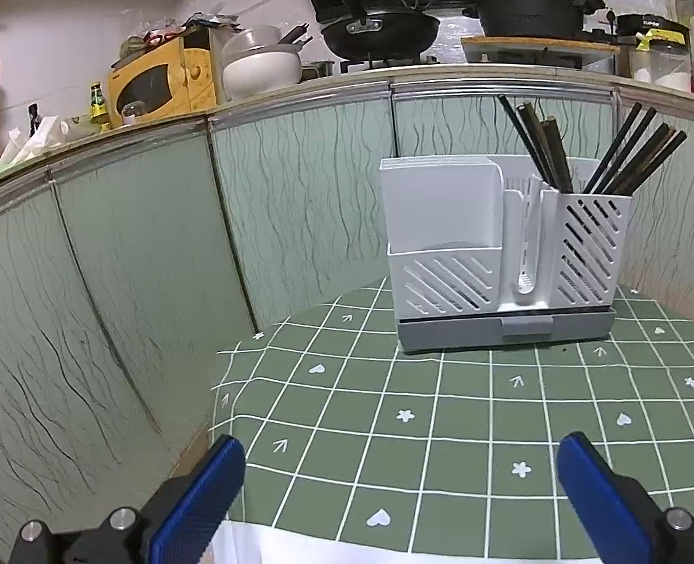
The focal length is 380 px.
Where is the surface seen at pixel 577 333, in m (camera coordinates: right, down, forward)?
(0.239, 0.048, 0.339)

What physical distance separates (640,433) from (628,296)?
0.849 feet

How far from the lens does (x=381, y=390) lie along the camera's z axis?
335mm

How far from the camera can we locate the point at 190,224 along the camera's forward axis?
826 mm

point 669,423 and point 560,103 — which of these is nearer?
point 669,423

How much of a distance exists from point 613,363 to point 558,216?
16.0cm

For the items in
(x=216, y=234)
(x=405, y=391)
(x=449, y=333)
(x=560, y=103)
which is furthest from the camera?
(x=216, y=234)

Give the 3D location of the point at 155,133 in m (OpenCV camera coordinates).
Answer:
(-0.413, -0.325, 0.693)

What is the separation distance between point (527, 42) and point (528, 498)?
92.1 centimetres

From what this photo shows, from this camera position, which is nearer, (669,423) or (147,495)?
(669,423)

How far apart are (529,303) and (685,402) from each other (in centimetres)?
19.4

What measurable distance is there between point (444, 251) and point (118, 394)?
2.079ft

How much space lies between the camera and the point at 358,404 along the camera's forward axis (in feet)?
1.06

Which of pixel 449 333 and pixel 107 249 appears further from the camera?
pixel 107 249

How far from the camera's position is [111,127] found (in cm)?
104.5

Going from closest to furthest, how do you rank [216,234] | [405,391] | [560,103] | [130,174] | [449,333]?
[405,391], [449,333], [560,103], [130,174], [216,234]

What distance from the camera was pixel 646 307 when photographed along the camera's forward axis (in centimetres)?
38.0

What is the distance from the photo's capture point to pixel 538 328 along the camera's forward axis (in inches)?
13.07

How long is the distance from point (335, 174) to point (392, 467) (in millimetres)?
669

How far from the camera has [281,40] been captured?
741mm

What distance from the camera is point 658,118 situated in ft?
1.67

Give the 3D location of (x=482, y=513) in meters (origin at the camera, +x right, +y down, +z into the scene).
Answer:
(0.087, 0.153, 0.206)

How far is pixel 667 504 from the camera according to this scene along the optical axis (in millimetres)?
161
